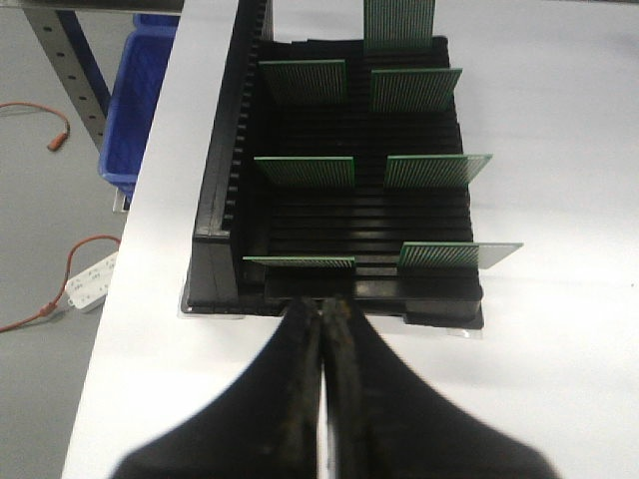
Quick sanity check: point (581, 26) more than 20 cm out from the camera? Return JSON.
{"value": true}

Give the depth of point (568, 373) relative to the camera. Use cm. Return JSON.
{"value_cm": 32.7}

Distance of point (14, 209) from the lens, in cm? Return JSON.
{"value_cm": 124.1}

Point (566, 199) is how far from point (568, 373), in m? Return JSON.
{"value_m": 0.143}

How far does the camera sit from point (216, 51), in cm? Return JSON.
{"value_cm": 46.9}

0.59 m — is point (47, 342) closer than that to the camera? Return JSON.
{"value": false}

